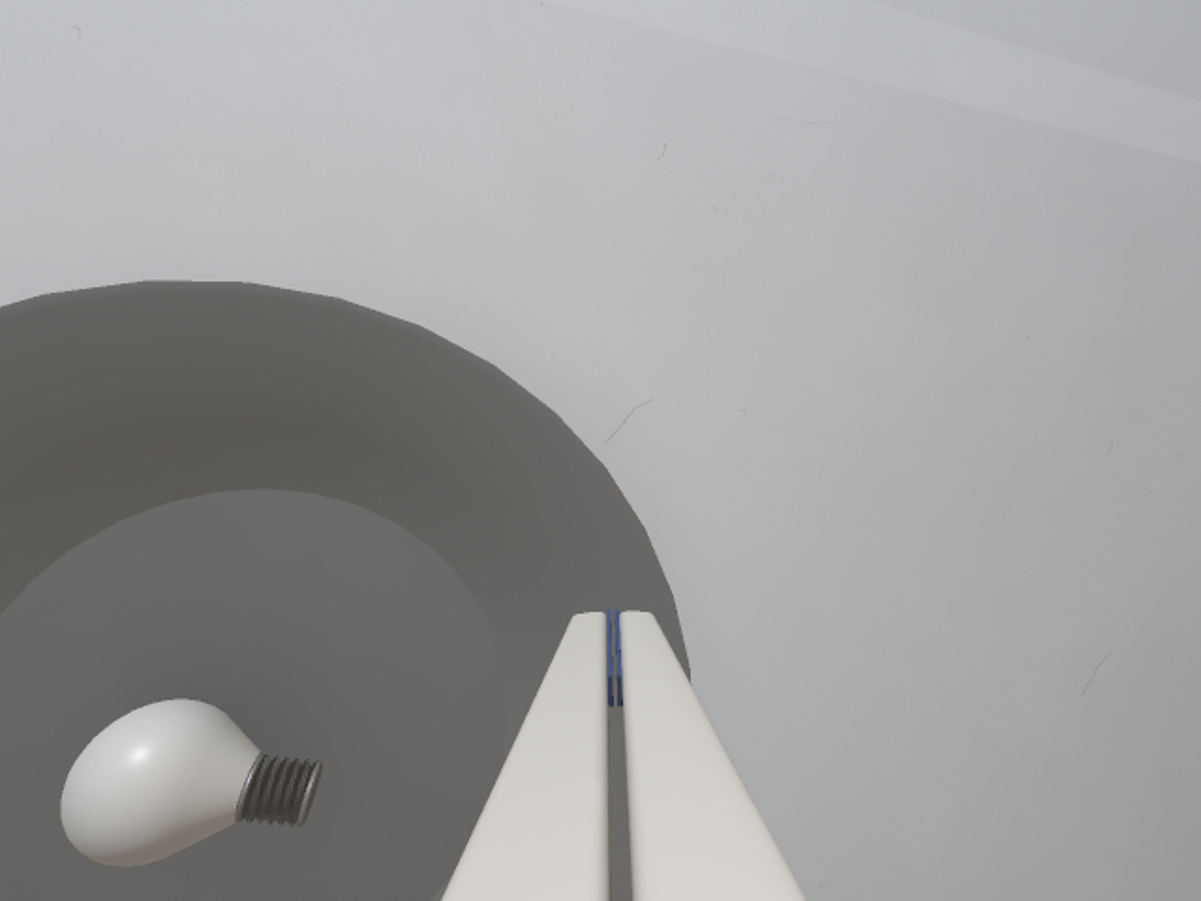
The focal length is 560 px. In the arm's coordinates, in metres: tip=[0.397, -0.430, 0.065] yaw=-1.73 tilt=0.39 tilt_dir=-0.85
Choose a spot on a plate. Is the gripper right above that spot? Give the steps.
Plate: at (289, 577)
Spot straight below the gripper: (573, 583)
Offset right in the picture ≈ -0.074 m
Offset up in the picture ≈ 0.006 m
Picture right, in the arm's axes = (cos(yaw), sin(yaw)) = (cos(-1.73), sin(-1.73)) = (-0.159, -0.987)
Picture up, in the arm's axes = (-sin(yaw), cos(yaw)) = (0.987, -0.159)
Move = offset right · picture right + offset up · picture up = -0.074 · (-0.159, -0.987) + 0.006 · (0.987, -0.159) = (0.018, 0.072) m
Target = tip + move = (0.397, -0.430) + (0.018, 0.072) = (0.415, -0.358) m
Distance to move = √(0.018² + 0.072²) = 0.074 m
Lined up (within 0.02 m)? 0.074 ≥ 0.02, so no
